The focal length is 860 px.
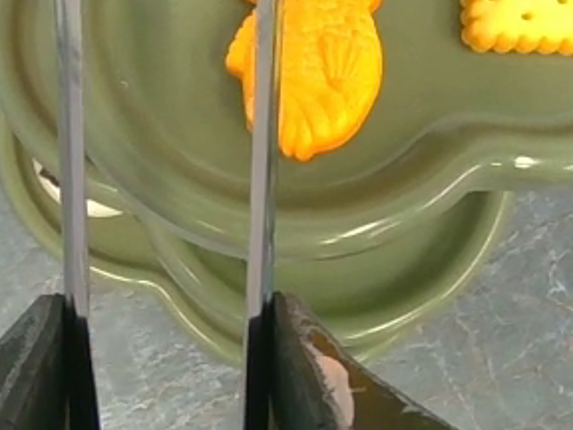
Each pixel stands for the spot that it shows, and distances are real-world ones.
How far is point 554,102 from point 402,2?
0.144 ft

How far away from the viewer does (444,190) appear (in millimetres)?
206

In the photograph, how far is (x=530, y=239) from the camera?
480mm

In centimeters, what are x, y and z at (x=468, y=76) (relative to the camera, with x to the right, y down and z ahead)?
(4.4, -3.4, 21.8)

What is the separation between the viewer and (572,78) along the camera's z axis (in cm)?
22.1

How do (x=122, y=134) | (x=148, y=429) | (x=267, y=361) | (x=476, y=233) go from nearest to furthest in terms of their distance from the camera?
(x=267, y=361) < (x=122, y=134) < (x=476, y=233) < (x=148, y=429)

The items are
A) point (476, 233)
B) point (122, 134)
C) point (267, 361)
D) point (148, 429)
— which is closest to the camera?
point (267, 361)

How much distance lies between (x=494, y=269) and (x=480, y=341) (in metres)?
0.039

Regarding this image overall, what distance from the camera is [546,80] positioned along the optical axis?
22.0 centimetres

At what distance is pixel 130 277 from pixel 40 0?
0.538 feet

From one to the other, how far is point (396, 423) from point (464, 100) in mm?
137

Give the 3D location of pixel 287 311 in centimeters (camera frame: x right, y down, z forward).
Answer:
(0.0, 1.5, 13.2)

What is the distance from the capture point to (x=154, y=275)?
0.432 metres

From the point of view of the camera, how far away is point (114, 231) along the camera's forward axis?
43.6 centimetres

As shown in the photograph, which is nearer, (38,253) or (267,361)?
(267,361)

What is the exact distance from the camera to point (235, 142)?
208 millimetres

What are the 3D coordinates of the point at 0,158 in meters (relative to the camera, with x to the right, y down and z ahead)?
(-0.148, -0.029, 0.429)

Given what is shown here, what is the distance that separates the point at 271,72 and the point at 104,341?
0.923 ft

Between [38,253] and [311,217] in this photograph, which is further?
[38,253]

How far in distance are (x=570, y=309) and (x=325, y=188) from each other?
0.308 meters

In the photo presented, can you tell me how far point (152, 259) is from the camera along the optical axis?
0.435m

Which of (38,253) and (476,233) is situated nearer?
(476,233)

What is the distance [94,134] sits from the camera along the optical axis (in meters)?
0.199
